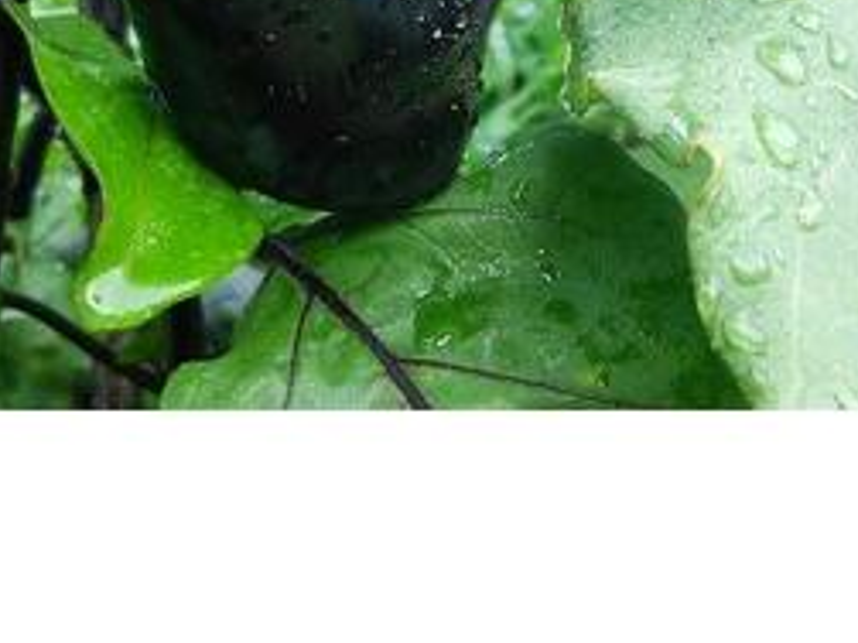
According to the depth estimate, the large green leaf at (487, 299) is 642 mm from the camera.
